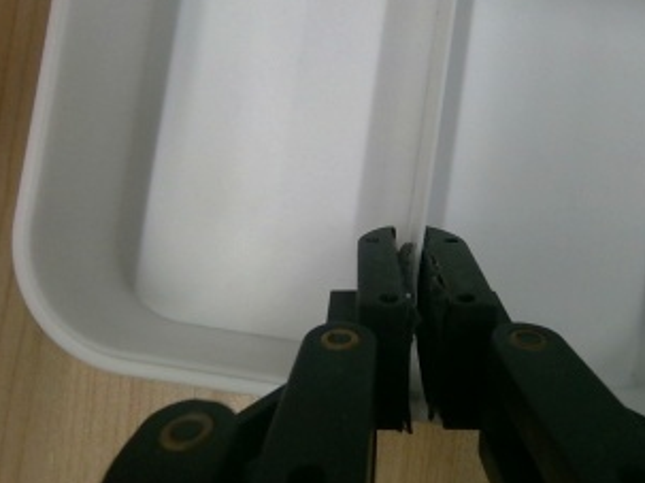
- Order the tray located at (x=41, y=273) and point (x=137, y=67) by distance to the camera: which is closest?
- The tray located at (x=41, y=273)
- What is the distance between the camera and point (x=15, y=420)? In inches, please.
- 4.9 inches
- How far off is point (x=190, y=267) from whoever took this picture? In inches, please.
- 4.8 inches
